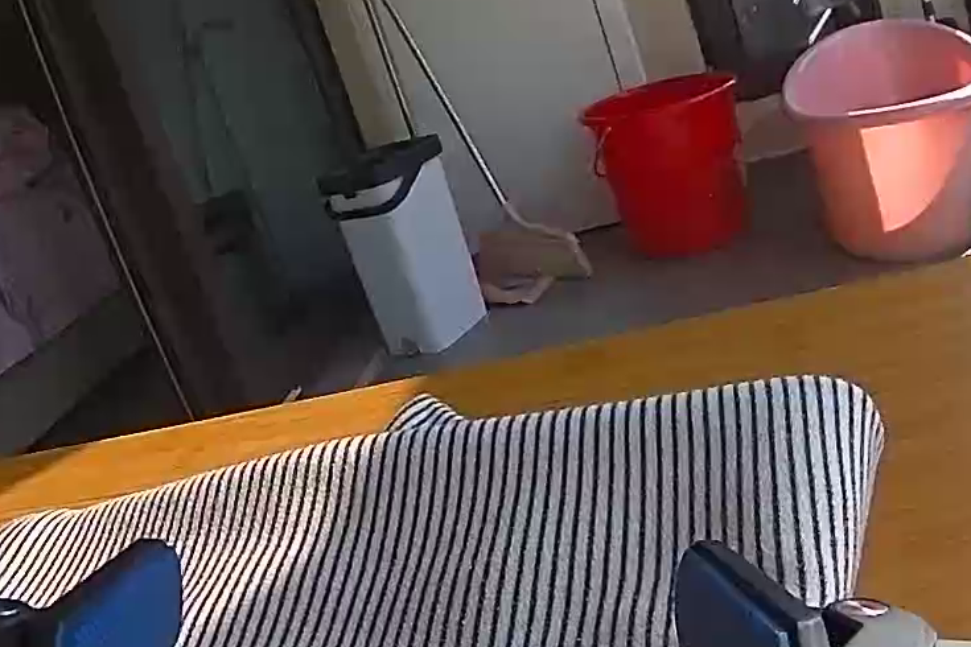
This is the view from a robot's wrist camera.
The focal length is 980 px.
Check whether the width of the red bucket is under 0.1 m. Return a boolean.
false
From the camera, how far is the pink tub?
around 1.49 m
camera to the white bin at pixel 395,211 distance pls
around 1.85 m
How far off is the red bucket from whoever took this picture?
around 1.92 m
